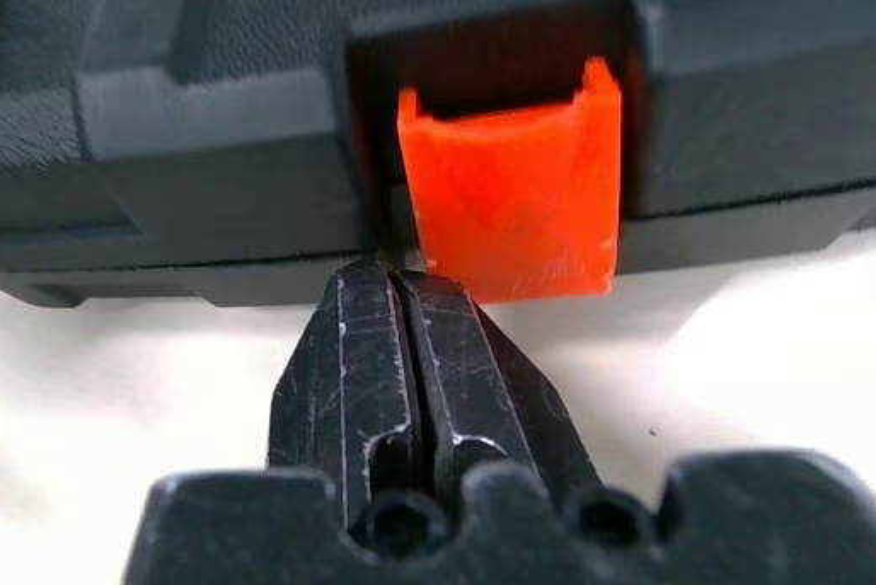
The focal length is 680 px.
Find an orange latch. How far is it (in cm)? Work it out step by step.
Position in the image: (515, 188)
Edges: (414, 207), (619, 172)
Span in pixels = sqrt((619 - 414)^2 + (207 - 172)^2) = 208 px
Real span: about 2.7 cm
Distance = focal length * real span / span in pixels = 680 * 2.7 / 208 = 8.8 cm
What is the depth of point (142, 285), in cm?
13.3
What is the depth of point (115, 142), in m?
0.095
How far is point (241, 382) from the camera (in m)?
0.134
